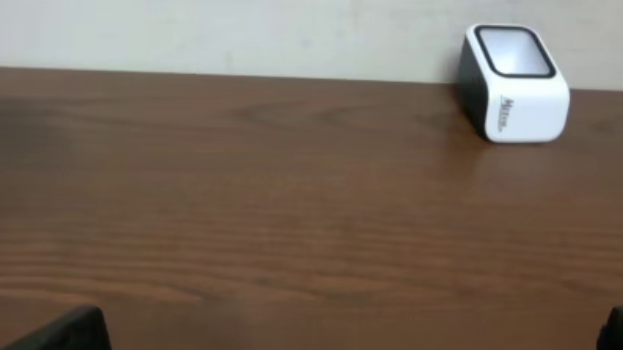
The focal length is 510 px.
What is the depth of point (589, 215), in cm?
42.7
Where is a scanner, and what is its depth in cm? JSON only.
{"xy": [513, 83], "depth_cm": 48.3}
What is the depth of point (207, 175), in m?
0.425
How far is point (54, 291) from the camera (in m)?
0.309
